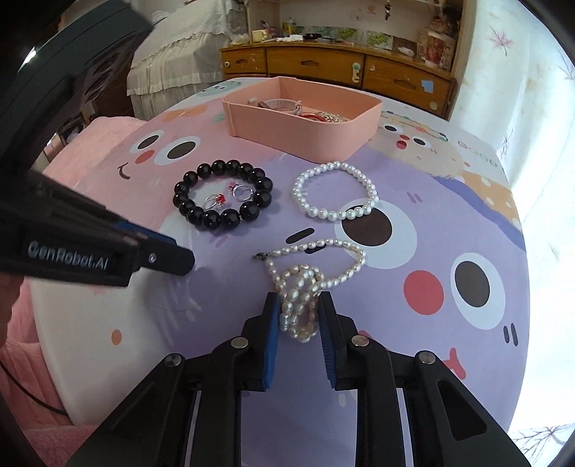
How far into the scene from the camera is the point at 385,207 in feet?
0.574

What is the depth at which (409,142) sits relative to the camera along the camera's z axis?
0.798 feet

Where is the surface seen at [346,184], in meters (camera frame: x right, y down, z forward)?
(0.045, -0.056, 0.191)

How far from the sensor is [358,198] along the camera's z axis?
181mm

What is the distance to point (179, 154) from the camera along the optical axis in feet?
0.780

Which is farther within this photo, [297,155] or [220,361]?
[297,155]

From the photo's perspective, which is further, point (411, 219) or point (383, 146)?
point (383, 146)

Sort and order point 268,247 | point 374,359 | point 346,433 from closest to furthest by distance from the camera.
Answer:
point 374,359 → point 346,433 → point 268,247

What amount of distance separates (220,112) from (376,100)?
247 mm

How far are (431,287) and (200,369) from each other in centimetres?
14.8

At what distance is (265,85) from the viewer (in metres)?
0.268

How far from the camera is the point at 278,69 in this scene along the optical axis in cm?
81.1

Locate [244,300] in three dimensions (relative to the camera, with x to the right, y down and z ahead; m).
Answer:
(-0.033, 0.034, 0.134)

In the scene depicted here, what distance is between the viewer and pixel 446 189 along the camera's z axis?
191mm

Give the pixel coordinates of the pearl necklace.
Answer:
(302, 287)

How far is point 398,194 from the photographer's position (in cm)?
18.5

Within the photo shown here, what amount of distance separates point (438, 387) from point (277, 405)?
0.280 ft
